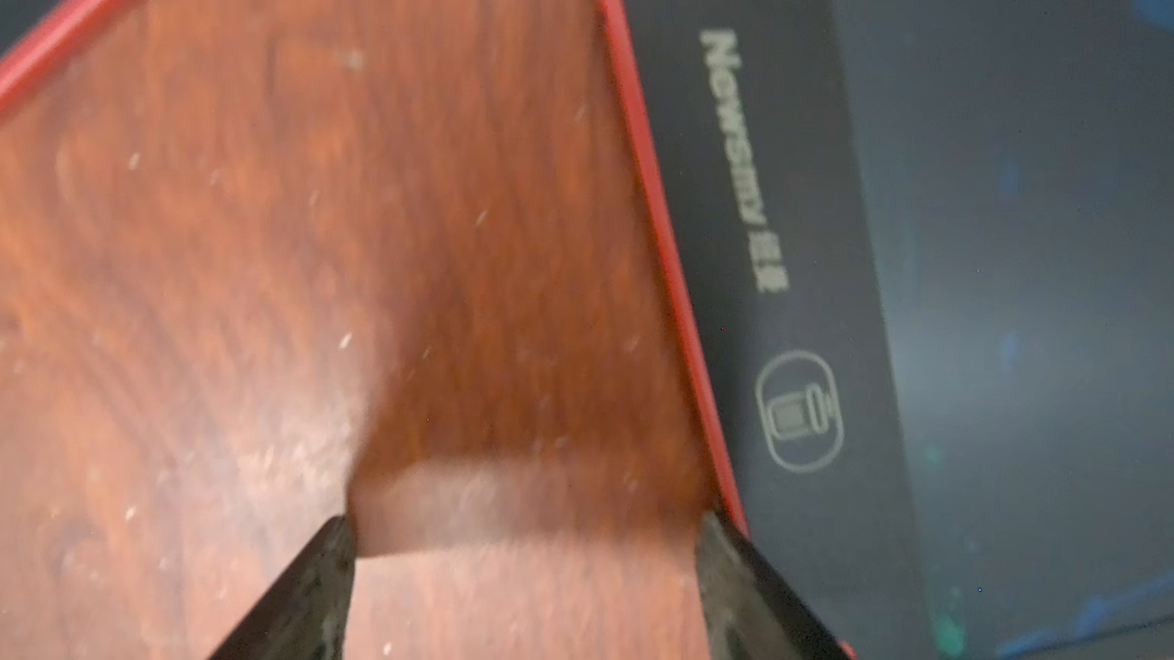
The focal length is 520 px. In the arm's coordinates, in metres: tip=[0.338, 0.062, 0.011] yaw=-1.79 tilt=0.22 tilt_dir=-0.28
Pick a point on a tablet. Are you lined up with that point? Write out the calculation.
Tablet: at (1012, 280)
Going straight down, the gripper lands at: (537, 540)
Error right in the image ≈ 0.077 m
Error up in the image ≈ 0.048 m
Image right, in the arm's axes = (cos(yaw), sin(yaw)) = (cos(-1.79), sin(-1.79)) = (-0.217, -0.976)
Image up, in the arm's axes = (-sin(yaw), cos(yaw)) = (0.976, -0.217)
Move = error right × image right + error up × image up = 0.077 × (-0.217, -0.976) + 0.048 × (0.976, -0.217) = (0.030, -0.086) m
Target = tip + move = (0.338, 0.062) + (0.030, -0.086) = (0.368, -0.024) m
Length of the move = √(0.030² + (-0.086)²) = 0.091 m
Lined up (within 0.02 m)? 0.091 ≥ 0.02, so no
